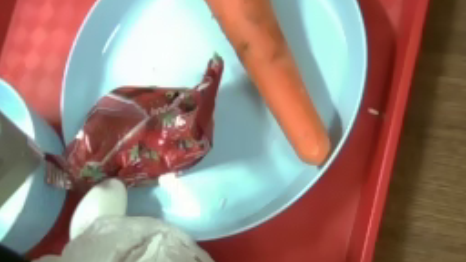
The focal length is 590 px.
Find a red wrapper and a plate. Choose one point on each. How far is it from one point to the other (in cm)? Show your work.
Red wrapper: at (142, 139), depth ≈ 32.0 cm
Plate: at (151, 37), depth ≈ 36.4 cm
Difference in the image plane ≈ 6.9 cm
Depth difference = 36.4 − 32.0 = 4.4 cm
Straight-line distance = √(difference in the image plane² + depth difference²) = √(6.9² + 4.4²) = 8.2 cm
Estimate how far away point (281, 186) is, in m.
0.316
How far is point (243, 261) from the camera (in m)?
0.322
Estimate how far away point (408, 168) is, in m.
0.301
